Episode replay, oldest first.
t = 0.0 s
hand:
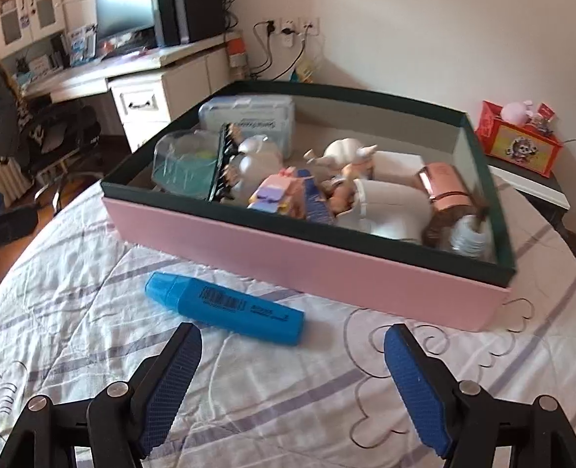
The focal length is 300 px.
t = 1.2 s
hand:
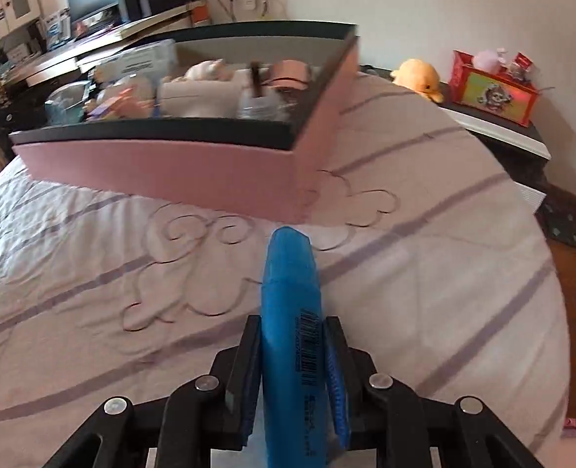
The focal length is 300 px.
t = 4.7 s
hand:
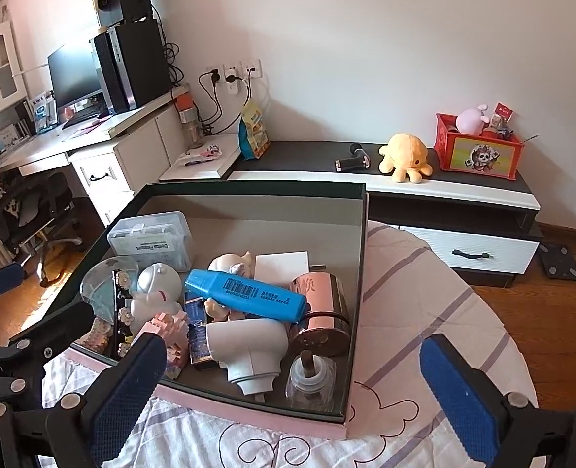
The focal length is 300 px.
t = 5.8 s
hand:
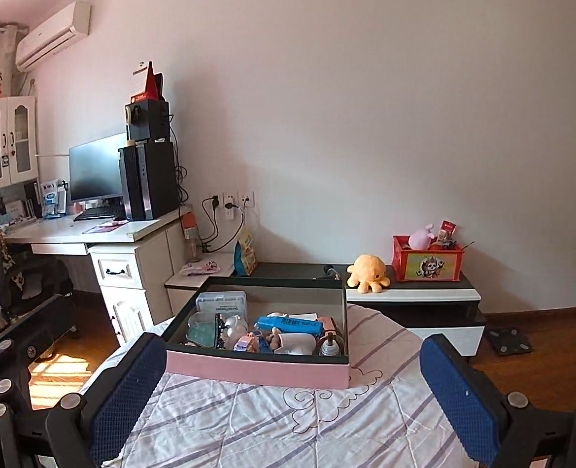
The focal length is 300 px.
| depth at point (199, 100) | 149 cm |
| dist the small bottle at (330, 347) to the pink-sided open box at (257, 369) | 10 cm |
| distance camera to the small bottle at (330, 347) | 38 cm |
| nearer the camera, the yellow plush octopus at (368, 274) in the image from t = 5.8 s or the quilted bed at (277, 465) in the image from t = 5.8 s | the quilted bed |
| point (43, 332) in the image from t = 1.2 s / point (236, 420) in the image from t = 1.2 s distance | 14 cm |
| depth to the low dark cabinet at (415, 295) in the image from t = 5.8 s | 121 cm |
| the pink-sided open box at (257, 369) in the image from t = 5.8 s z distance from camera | 38 cm |
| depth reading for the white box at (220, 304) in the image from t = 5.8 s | 51 cm |
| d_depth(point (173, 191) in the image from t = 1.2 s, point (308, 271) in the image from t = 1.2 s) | 6 cm |
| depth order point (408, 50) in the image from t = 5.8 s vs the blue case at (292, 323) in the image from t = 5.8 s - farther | point (408, 50) in the image from t = 5.8 s |
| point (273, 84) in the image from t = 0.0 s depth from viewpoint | 34 cm |
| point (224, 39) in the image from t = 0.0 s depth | 110 cm |
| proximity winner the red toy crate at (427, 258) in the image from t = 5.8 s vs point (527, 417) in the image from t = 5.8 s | point (527, 417) in the image from t = 5.8 s |
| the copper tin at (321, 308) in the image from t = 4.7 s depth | 21 cm |
